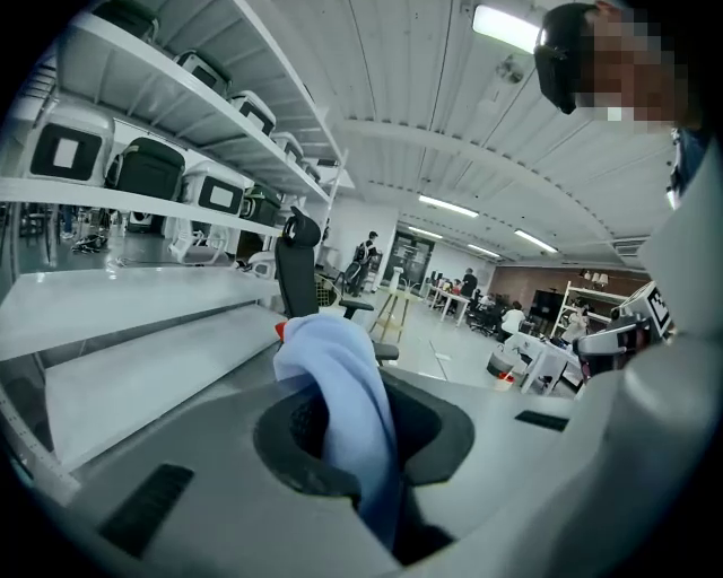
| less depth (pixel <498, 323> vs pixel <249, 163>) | pixel <249, 163> |
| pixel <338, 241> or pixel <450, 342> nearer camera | pixel <450, 342> |
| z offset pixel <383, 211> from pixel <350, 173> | 5.5ft |
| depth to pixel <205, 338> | 3.2ft |
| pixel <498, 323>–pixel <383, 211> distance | 15.6ft |
